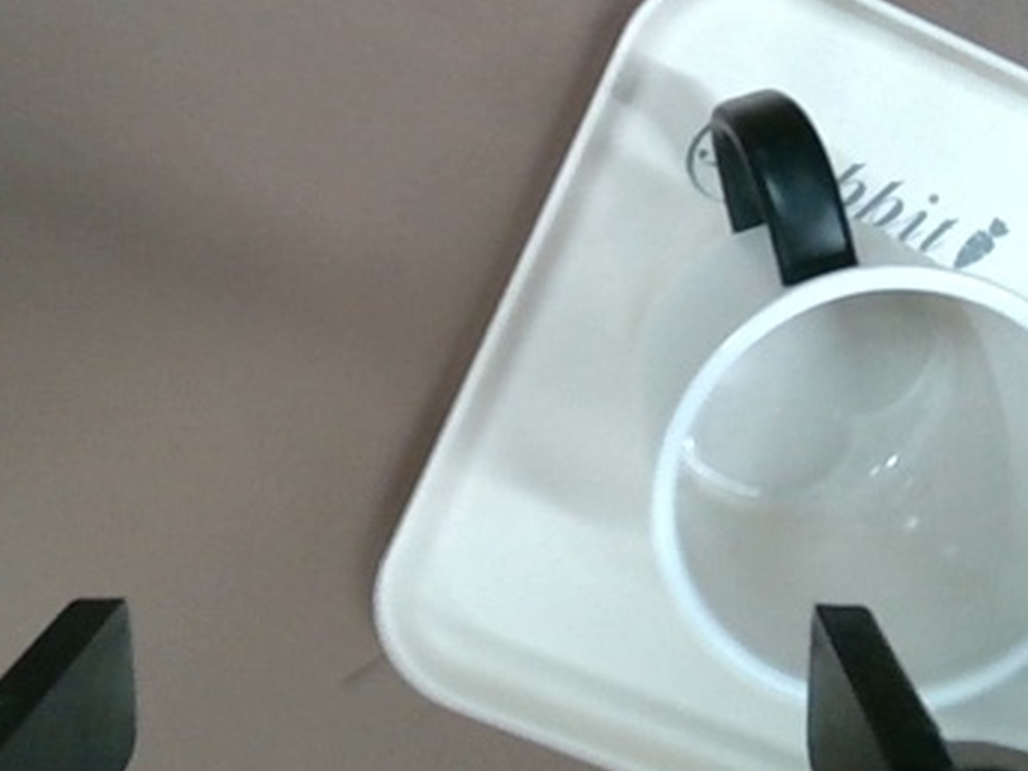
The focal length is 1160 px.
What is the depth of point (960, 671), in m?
0.240
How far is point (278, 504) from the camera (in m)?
0.319
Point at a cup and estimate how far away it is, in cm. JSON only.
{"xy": [895, 442], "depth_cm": 31.4}
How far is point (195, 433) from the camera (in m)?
0.315
